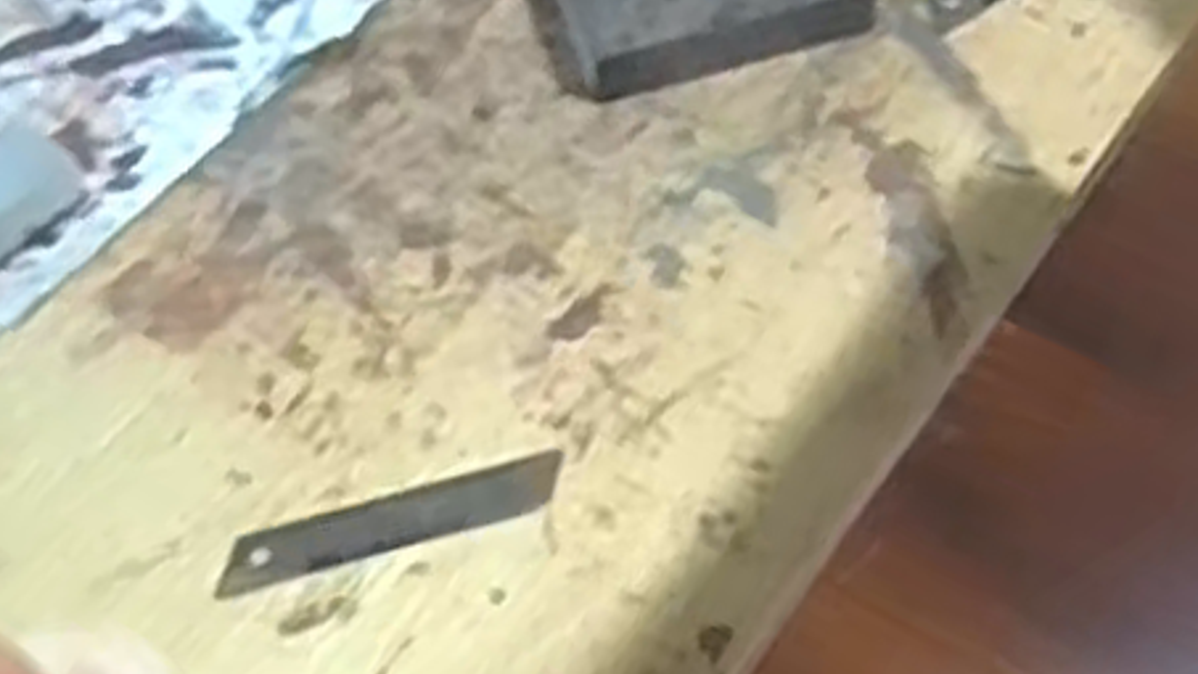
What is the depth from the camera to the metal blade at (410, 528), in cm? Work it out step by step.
Edges: (223, 569), (558, 476)
True size parallel to the image plane ≈ 9.9 cm
Size in the image = √((558 − 223)² + (569 − 476)²) = 348 px
Focal length ≈ 1720 px
Depth = focal length × true size / size in the image = 1720 × 9.9 / 348 = 48.9 cm
